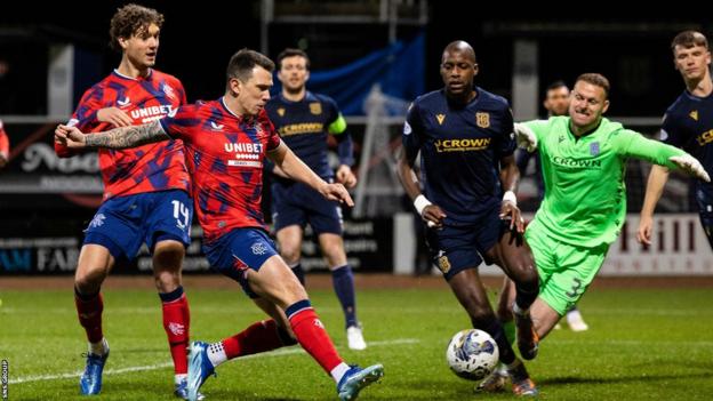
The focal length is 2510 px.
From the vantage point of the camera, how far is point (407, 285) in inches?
1533

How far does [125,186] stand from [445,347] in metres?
6.20

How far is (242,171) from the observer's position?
15352mm

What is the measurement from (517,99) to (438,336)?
30684 mm

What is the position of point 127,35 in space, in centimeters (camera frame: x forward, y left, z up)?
(1703, 156, 112)

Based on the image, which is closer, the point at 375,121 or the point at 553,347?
the point at 553,347

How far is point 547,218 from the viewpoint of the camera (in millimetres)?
18141

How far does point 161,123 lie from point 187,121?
0.17 metres

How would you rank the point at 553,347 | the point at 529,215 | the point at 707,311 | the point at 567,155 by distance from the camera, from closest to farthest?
1. the point at 567,155
2. the point at 553,347
3. the point at 707,311
4. the point at 529,215

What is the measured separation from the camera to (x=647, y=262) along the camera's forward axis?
39.2 meters

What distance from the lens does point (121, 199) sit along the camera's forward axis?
16.6 metres

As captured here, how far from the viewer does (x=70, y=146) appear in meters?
15.6

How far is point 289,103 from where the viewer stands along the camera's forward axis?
23.9 m

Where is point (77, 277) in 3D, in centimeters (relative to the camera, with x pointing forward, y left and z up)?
(1627, 181, -50)

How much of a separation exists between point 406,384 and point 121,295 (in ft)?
59.8

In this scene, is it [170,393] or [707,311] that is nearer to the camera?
[170,393]

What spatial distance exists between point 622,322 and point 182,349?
39.4ft

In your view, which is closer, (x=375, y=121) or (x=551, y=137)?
(x=551, y=137)

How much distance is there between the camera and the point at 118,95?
669 inches

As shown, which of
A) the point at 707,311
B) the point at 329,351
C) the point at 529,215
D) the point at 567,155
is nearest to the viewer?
the point at 329,351

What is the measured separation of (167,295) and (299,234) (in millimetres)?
7444

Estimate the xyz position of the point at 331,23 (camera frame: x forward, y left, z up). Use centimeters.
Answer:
(4987, 49, 352)

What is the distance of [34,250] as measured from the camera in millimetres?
39594
